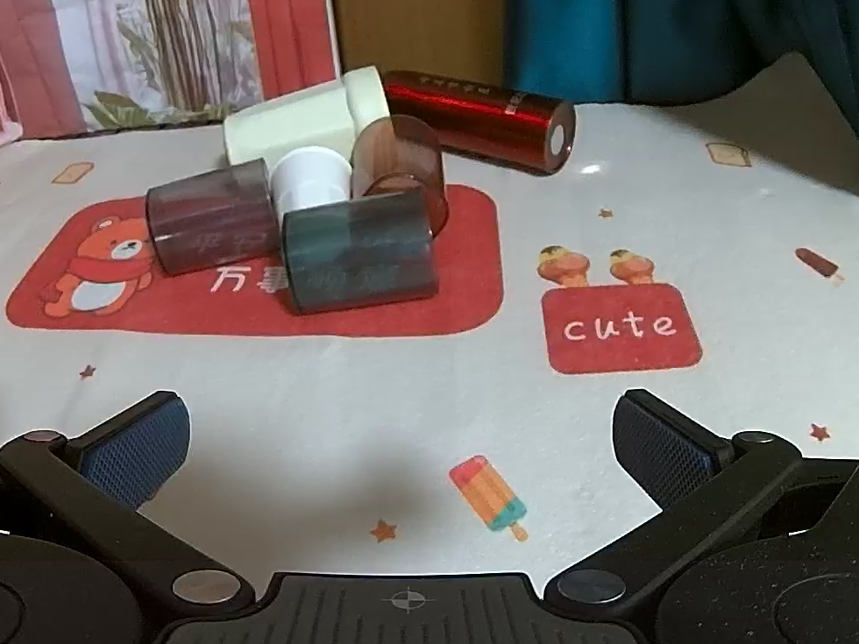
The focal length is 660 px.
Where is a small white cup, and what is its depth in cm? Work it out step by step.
Location: (311, 176)
Endpoints: (272, 192), (350, 164)
Size in the image = √((350 - 272)² + (192 - 164)²) = 83 px
Physical size ≈ 6.0 cm
Distance from the camera = focal length · physical size / size in the image = 660 · 6.0 / 83 = 47.7 cm
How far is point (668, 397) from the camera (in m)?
0.328
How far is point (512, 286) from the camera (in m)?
0.419
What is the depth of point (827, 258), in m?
0.405
